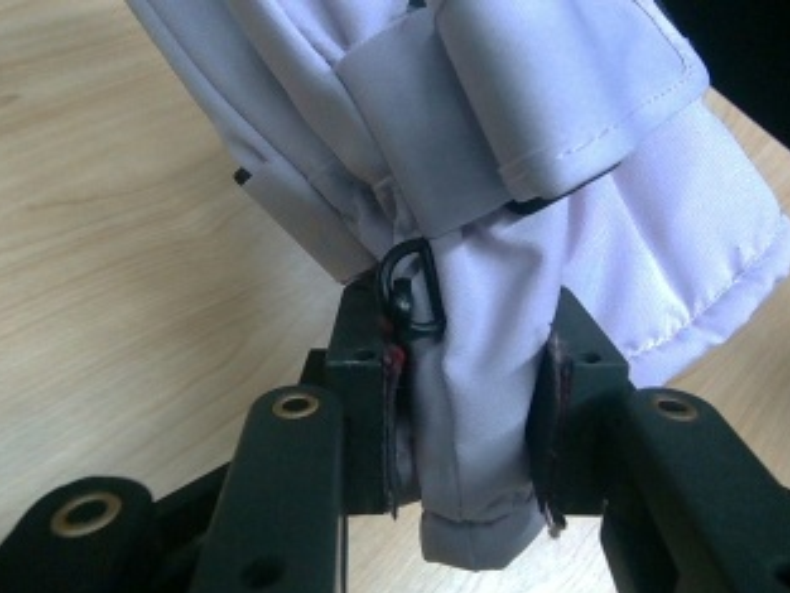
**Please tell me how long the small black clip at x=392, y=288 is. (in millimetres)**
15 mm.

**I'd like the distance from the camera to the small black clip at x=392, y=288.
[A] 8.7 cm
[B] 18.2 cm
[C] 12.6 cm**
A

